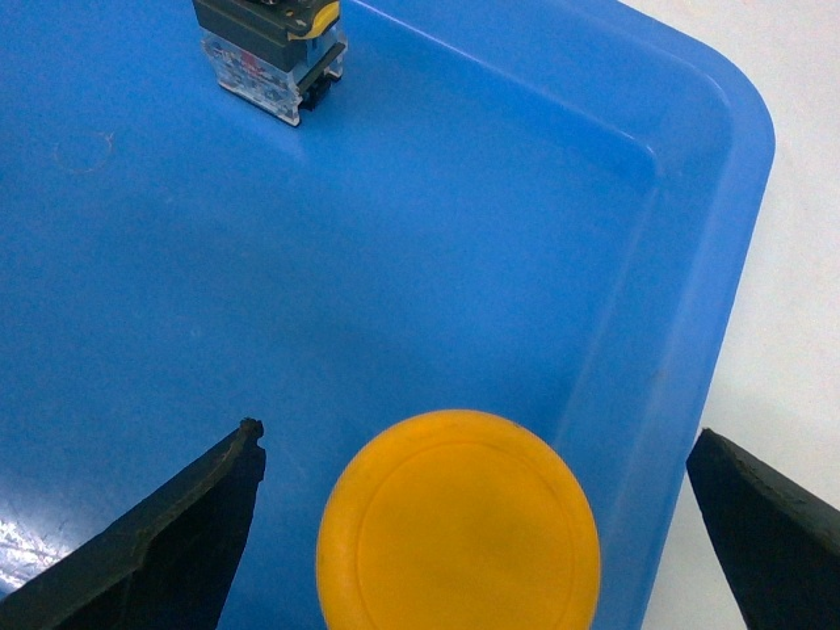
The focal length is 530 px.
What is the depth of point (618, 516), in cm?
11.8
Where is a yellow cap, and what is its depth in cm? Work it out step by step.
Position in the image: (460, 525)
Endpoints: (322, 519), (593, 519)
Size in the image = 593 − 322 = 271 px
Actual size ≈ 3.8 cm
Distance = focal length × actual size ÷ size in the image = 530 × 3.8 ÷ 271 = 7.4 cm
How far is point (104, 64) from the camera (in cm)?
17.5
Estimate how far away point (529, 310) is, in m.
0.16
